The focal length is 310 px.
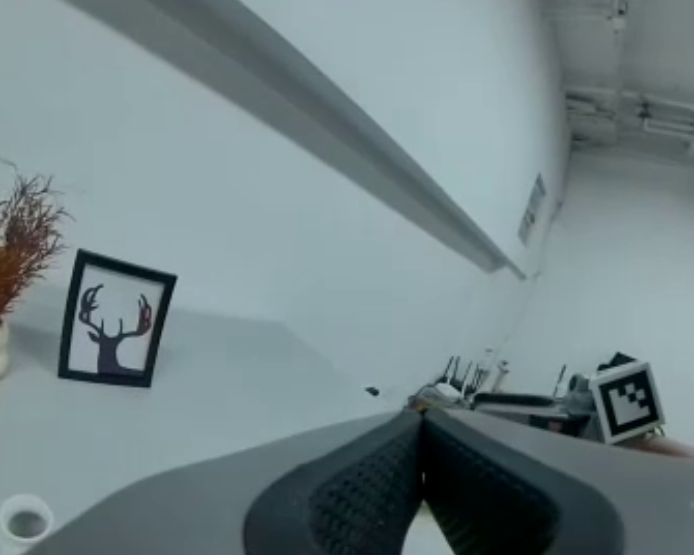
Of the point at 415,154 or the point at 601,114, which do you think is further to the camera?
the point at 601,114

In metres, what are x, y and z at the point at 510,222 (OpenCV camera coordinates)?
(1.078, -0.370, 1.865)

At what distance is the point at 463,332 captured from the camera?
223.9cm

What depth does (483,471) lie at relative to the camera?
71 millimetres

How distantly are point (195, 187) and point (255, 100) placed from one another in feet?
0.916

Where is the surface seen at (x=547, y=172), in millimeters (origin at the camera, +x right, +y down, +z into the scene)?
(1621, -876, 2134)

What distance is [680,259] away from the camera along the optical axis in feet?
5.672

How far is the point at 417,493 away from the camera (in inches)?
3.77

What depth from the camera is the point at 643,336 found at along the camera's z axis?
1.848 meters

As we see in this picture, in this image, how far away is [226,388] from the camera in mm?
606

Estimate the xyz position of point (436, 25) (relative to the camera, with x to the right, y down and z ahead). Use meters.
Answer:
(0.269, -0.884, 0.874)

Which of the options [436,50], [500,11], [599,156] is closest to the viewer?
[436,50]

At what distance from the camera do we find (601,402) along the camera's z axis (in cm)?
21.2

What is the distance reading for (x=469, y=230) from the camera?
5.700 feet

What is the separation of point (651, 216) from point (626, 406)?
10.178ft

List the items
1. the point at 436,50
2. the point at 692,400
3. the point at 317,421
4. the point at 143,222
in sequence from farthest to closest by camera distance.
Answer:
the point at 692,400, the point at 436,50, the point at 143,222, the point at 317,421

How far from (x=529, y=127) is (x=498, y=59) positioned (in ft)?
2.165

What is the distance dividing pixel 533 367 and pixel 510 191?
1668mm

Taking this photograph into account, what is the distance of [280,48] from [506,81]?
1233mm

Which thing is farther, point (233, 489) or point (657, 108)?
point (657, 108)

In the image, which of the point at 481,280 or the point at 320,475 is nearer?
the point at 320,475

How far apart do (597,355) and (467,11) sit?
8.783 feet

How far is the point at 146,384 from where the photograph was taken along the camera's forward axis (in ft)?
1.630
